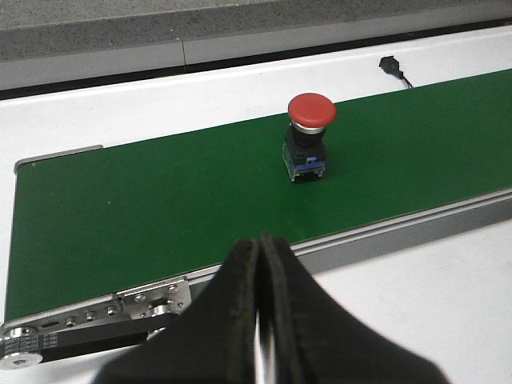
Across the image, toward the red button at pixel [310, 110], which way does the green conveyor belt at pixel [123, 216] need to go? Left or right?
Right.
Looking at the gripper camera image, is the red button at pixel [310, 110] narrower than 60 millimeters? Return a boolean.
True
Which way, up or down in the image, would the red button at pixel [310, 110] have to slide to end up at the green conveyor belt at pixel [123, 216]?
Down.
